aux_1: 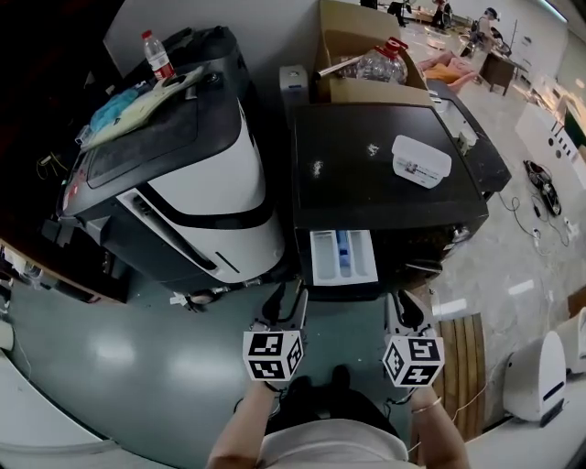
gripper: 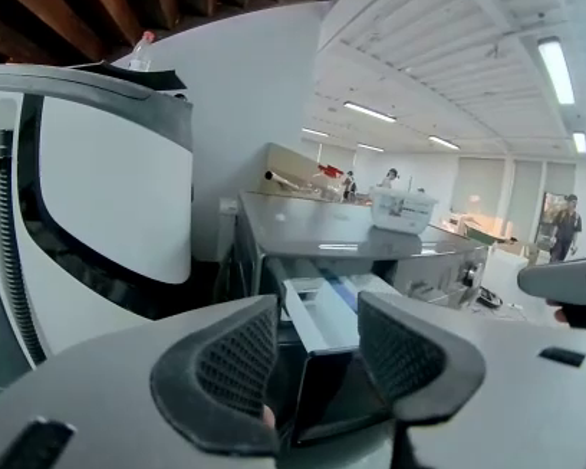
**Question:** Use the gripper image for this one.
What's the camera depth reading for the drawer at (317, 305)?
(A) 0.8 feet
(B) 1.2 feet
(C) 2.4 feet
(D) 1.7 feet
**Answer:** (A)

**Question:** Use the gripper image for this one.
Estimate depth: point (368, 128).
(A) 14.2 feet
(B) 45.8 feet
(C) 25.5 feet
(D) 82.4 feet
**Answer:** (A)

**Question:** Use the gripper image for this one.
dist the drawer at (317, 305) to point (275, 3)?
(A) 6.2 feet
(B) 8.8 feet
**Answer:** (A)

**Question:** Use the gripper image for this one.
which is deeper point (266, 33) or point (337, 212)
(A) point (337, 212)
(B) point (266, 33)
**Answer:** (B)

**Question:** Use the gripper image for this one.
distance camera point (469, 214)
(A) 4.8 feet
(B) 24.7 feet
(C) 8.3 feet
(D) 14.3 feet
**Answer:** (D)

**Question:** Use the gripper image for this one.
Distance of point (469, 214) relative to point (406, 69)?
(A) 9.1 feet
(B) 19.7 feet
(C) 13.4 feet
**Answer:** (C)

